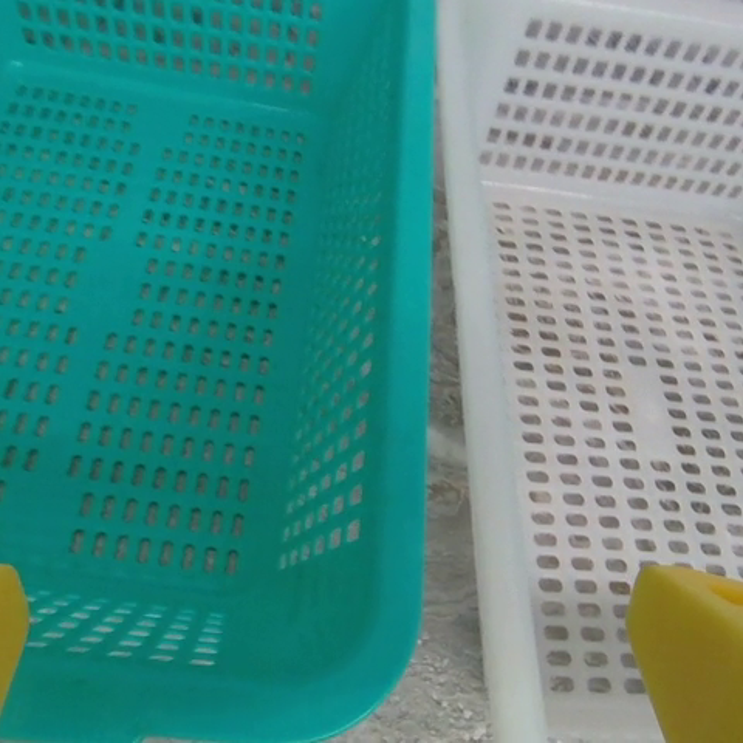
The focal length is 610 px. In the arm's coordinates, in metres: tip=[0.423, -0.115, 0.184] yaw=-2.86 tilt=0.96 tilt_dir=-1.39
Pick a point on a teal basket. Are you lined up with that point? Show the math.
Teal basket: at (121, 251)
Spot straight below the gripper: (267, 665)
Offset right in the picture: about -0.082 m
Offset up in the picture: about 0.186 m
Picture right, in the arm's axes = (cos(yaw), sin(yaw)) = (cos(-2.86), sin(-2.86)) = (-0.961, -0.278)
Picture up, in the arm's axes = (-sin(yaw), cos(yaw)) = (0.278, -0.961)
Move = offset right * picture right + offset up * picture up = -0.082 * (-0.961, -0.278) + 0.186 * (0.278, -0.961) = (0.131, -0.156) m
Goal = tip + move = (0.423, -0.115) + (0.131, -0.156) = (0.554, -0.271) m
Distance to move = sqrt(0.131^2 + (-0.156)^2) = 0.204 m
Lined up (within 0.02 m)? 0.204 >= 0.02, so no
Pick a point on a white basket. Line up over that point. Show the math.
White basket: at (624, 138)
Spot straight below the gripper: (267, 665)
Offset right in the picture: about 0.181 m
Offset up in the picture: about 0.260 m
Picture right, in the arm's axes = (cos(yaw), sin(yaw)) = (cos(-2.86), sin(-2.86)) = (-0.961, -0.278)
Picture up, in the arm's axes = (-sin(yaw), cos(yaw)) = (0.278, -0.961)
Move = offset right * picture right + offset up * picture up = 0.181 * (-0.961, -0.278) + 0.260 * (0.278, -0.961) = (-0.102, -0.300) m
Goal = tip + move = (0.423, -0.115) + (-0.102, -0.300) = (0.321, -0.415) m
Distance to move = sqrt((-0.102)^2 + (-0.300)^2) = 0.317 m
Lined up before the move (within 0.02 m)? 0.317 >= 0.02, so no
